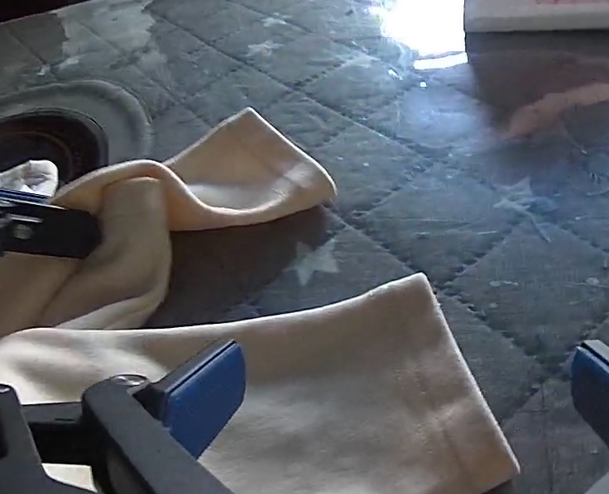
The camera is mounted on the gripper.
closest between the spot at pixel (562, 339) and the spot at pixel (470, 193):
The spot at pixel (562, 339).
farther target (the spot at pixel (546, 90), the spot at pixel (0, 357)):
The spot at pixel (546, 90).
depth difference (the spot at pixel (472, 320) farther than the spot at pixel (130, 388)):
0.106 m.
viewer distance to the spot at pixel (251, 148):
0.280 m.
